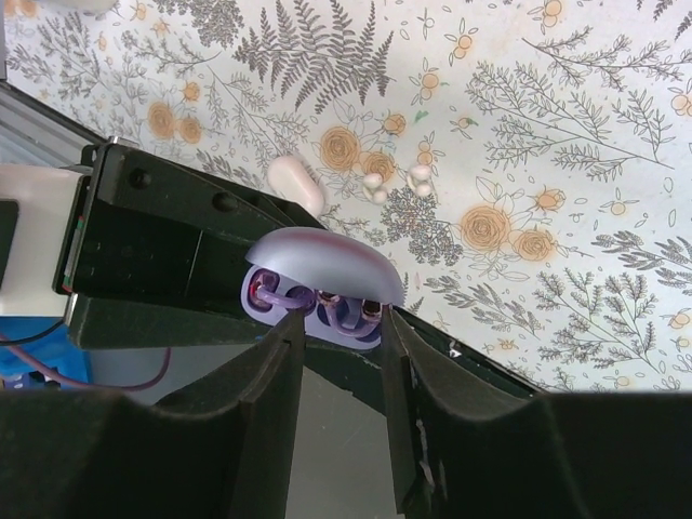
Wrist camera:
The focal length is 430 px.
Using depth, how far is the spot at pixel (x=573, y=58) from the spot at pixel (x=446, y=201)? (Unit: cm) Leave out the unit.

13.6

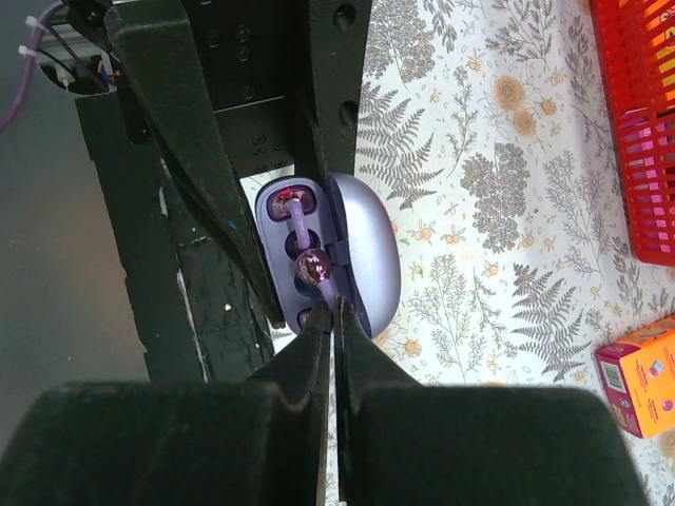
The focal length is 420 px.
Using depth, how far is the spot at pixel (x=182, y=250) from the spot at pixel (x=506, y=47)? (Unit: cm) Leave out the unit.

44.3

